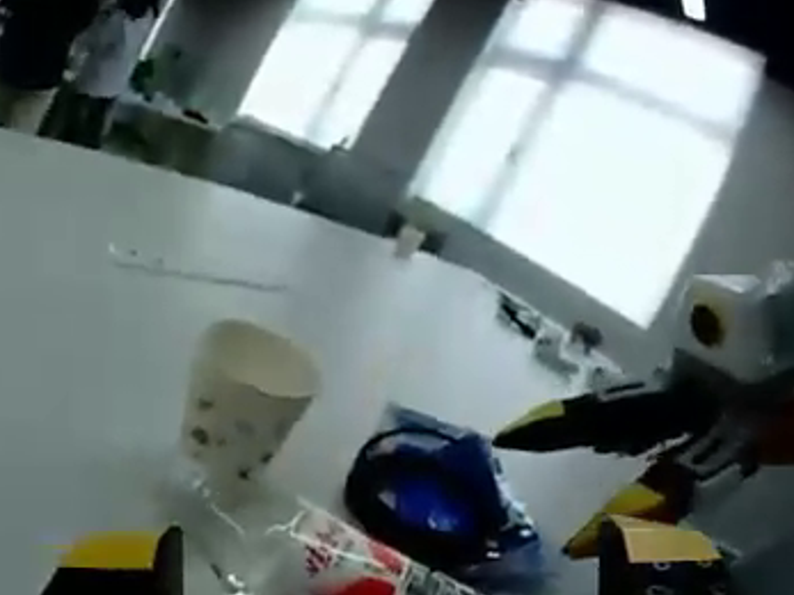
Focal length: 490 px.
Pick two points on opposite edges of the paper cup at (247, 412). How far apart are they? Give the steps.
True size ≈ 5.7 cm
Edges: (190, 376), (285, 436)
Apparent size = √((285 - 190)² + (436 - 376)²) = 112 px
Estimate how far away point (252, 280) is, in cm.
60.6
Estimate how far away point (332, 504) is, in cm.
29.3
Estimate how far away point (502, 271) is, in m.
2.631
